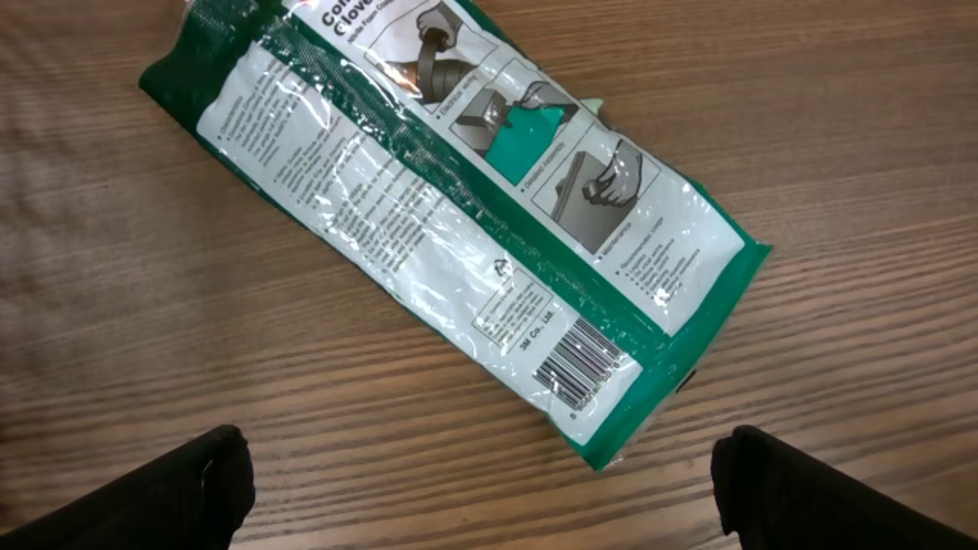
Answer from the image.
(1) To narrow the gripper's gap from the package near (566, 257), is a move to the left or to the right needed?
Solution: Right
(2) Which sideways direction should the gripper take to stay clear of the barcode near (578, 367)?
Solution: Left
(3) With the package near (566, 257) as the reference, is the barcode near (578, 367) down or up on screen?
Solution: Down
